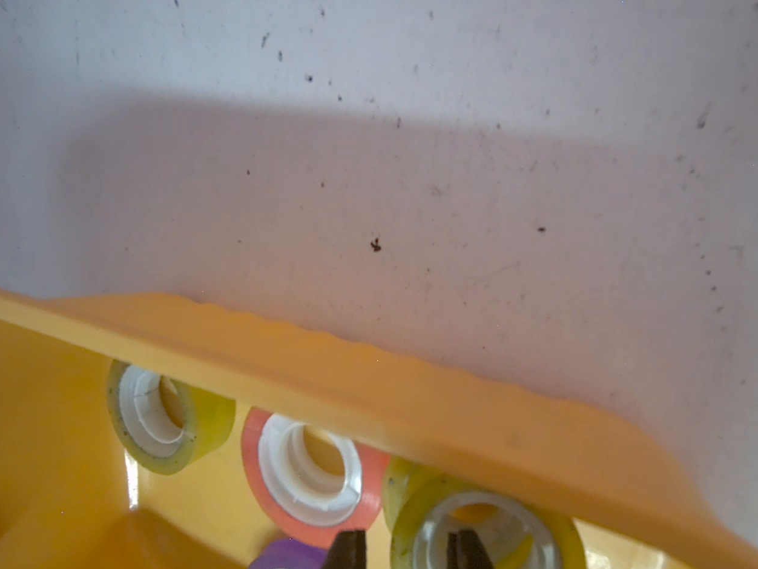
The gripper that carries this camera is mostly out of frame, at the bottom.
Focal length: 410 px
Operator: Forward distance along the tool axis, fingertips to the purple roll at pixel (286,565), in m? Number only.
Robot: 0.042
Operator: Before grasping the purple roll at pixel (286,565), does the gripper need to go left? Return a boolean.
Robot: True
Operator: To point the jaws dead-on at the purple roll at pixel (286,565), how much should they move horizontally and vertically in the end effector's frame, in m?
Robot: left by 0.053, down by 0.065
